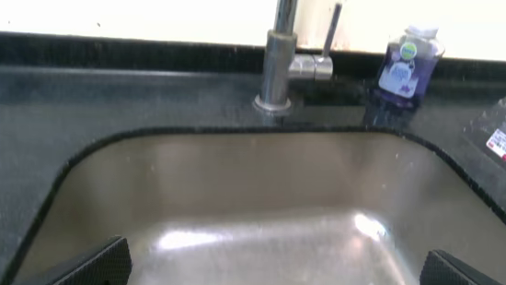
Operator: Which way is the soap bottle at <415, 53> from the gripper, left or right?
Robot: For the soap bottle at <415, 53>, it's right.
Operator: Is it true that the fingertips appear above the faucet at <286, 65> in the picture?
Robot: No.
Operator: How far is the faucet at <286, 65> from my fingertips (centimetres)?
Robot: The gap is 30.8 cm.
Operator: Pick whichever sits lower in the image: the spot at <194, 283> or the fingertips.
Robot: The spot at <194, 283> is lower in the image.
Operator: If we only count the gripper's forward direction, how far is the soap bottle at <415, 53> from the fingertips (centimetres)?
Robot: 39.4 cm forward.
